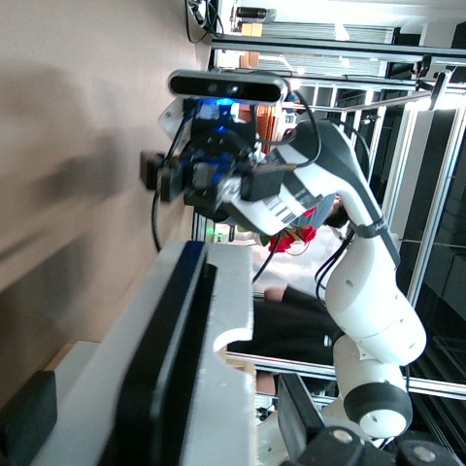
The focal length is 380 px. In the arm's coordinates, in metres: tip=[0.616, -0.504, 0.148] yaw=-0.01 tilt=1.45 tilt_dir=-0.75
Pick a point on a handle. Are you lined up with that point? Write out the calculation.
Handle: at (171, 359)
Going straight down, the gripper lands at: (109, 370)
Offset right in the image ≈ 0.004 m
Offset up in the image ≈ 0.011 m
Image right, in the arm's axes = (cos(yaw), sin(yaw)) = (cos(-0.01), sin(-0.01)) = (1.000, -0.010)
Image up, in the arm's axes = (-sin(yaw), cos(yaw)) = (0.010, 1.000)
Move = offset right × image right + offset up × image up = 0.004 × (1.000, -0.010) + 0.011 × (0.010, 1.000) = (0.004, 0.011) m
New position = tip + move = (0.616, -0.504) + (0.004, 0.011) = (0.620, -0.493) m
Distance to move = √(0.004² + 0.011²) = 0.012 m
Lined up (within 0.02 m)? 0.012 < 0.02, so yes
